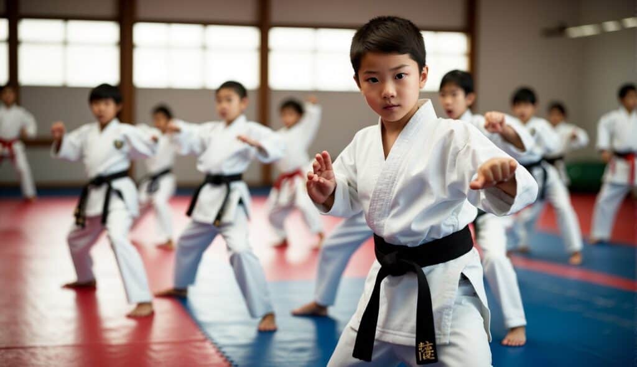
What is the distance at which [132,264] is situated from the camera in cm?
422

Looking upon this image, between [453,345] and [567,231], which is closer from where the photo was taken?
[453,345]

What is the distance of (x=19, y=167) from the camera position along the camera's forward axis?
1002cm

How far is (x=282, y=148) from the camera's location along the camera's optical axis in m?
4.27

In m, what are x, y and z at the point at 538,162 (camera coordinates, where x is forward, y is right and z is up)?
(5.85, 1.85, 0.18)

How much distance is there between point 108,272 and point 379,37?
4.11 m

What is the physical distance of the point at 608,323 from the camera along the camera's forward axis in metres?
4.11

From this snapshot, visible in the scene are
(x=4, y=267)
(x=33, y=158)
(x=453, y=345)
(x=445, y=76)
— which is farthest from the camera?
(x=33, y=158)

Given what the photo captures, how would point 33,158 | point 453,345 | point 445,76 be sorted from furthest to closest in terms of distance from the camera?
point 33,158, point 445,76, point 453,345

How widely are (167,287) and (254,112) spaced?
8.09 m

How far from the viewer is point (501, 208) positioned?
6.18 ft

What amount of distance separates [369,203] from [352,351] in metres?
0.47

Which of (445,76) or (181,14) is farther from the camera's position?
(181,14)

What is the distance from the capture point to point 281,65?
13.0 m

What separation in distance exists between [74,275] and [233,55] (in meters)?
7.96

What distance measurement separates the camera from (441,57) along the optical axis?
1358 centimetres

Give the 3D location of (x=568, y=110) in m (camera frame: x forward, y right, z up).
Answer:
(14.29, 5.14, 1.50)

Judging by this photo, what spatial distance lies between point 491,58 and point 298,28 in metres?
3.96

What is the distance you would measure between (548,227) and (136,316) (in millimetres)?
5780

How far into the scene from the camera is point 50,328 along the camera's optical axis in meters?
3.88

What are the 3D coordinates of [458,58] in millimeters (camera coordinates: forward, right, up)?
(13789, 2778, 2470)

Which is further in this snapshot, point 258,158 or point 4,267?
point 4,267

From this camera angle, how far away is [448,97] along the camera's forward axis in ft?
13.4
